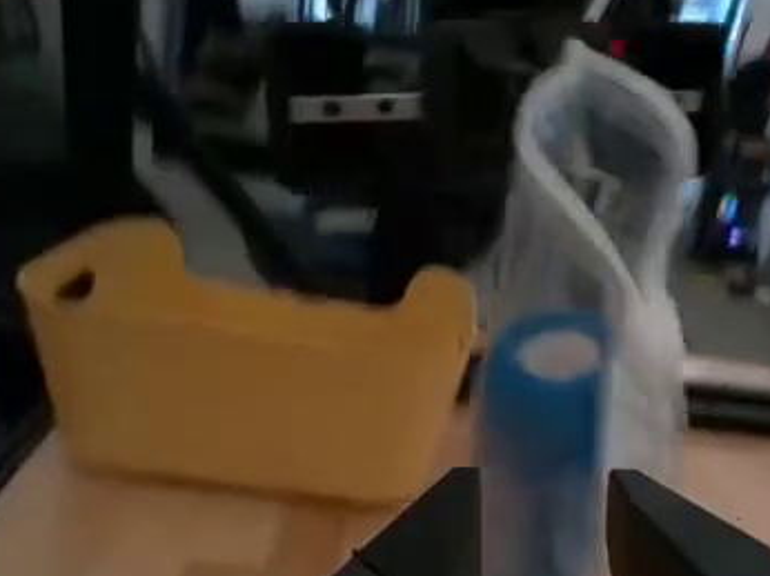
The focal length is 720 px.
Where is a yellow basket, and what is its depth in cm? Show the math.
Position in the image: (259, 390)
Edges: (34, 331), (457, 387)
Apparent size = sqrt((457 - 34)**2 + (387 - 331)**2) = 427 px
True size ~ 24.5 cm
Distance from the camera = focal length * true size / apparent size = 720 * 24.5 / 427 = 41.3 cm
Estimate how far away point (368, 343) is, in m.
0.581
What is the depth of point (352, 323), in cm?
57.7
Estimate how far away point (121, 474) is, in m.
0.459
